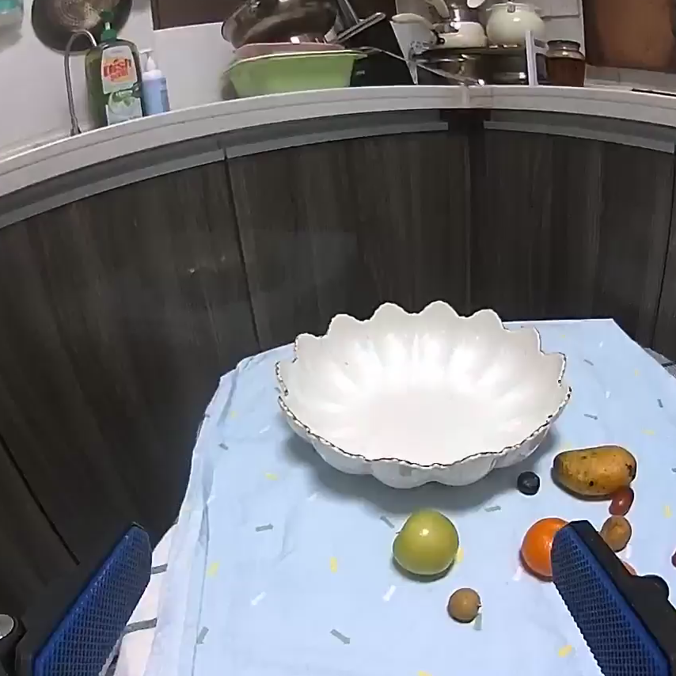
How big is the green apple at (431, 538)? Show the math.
Physical size ≈ 5.1 cm
Opposite edges: (406, 576), (447, 517)
Size in the image = √((447 - 406)² + (576 - 517)²) = 72 px
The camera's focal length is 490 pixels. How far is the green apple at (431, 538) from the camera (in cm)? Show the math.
Distance from the camera = focal length × physical size / size in the image = 490 × 5.1 / 72 = 34.7 cm
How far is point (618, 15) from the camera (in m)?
0.769
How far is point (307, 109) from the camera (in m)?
0.567
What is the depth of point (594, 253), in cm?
65.1
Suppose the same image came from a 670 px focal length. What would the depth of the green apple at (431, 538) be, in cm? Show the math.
Distance from the camera = focal length × physical size / size in the image = 670 × 5.1 / 72 = 47.5 cm
